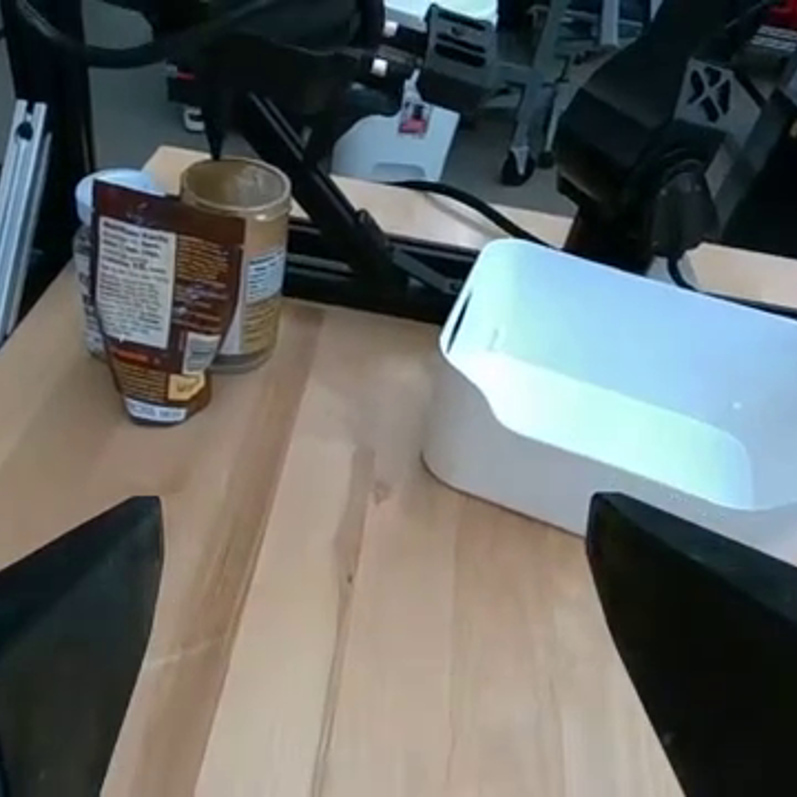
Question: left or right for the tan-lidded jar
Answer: Left.

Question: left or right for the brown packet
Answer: Left.

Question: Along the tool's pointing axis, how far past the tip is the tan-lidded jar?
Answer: 0.30 m.

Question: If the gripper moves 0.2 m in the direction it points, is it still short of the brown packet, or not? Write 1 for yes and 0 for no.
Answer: 1

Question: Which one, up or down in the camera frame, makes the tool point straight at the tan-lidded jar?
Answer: Up.

